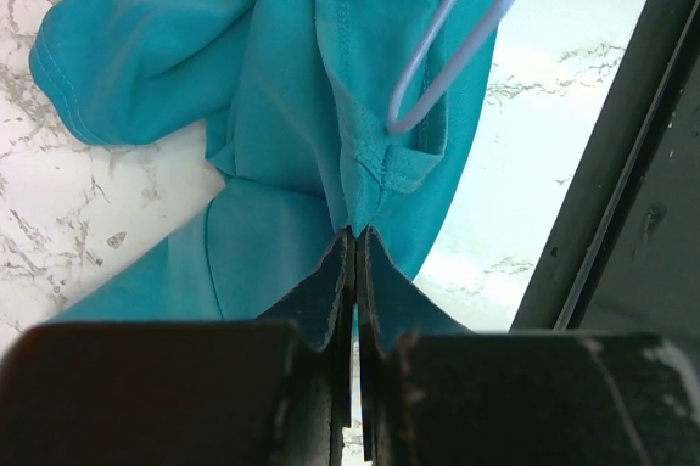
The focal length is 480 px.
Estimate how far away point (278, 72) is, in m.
0.176
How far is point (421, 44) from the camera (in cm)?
16.3
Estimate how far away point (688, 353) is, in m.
0.260
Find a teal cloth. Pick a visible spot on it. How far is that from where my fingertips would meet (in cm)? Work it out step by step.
Where the fingertips would meet: at (357, 239), depth ≈ 14.9 cm
Teal cloth: at (235, 28), depth ≈ 20.7 cm
Forward = object depth − fingertip depth = 20.7 − 14.9 = 5.8 cm
Right of the fingertips ≈ -5.4 cm
Down from the fingertips ≈ -8.4 cm
Total distance = √(forward² + right² + down²) = √(5.8² + (-5.4)² + (-8.4)²) = 11.5 cm
